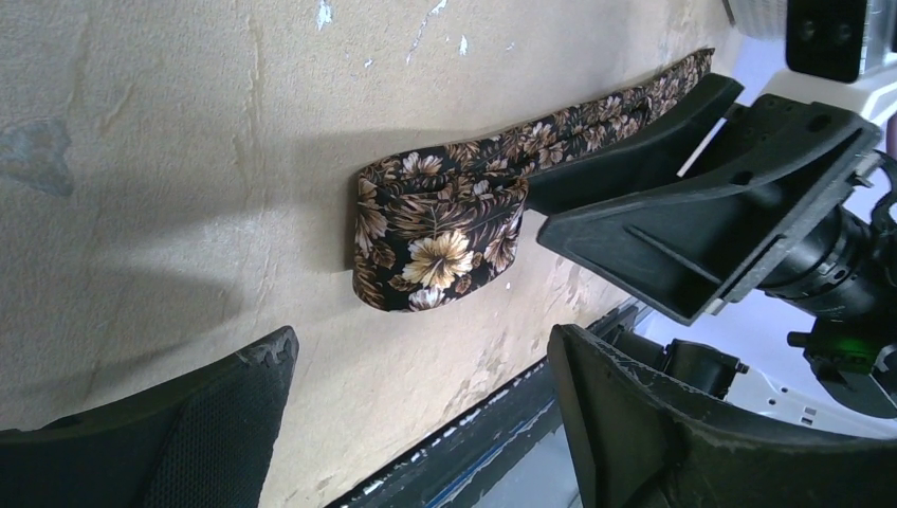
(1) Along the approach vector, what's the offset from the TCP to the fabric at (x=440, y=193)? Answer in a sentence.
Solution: The remaining forward travel before the fingers are even with the fabric at (x=440, y=193) is 5.3 centimeters.
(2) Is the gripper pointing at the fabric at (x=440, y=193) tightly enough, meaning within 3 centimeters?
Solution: Yes
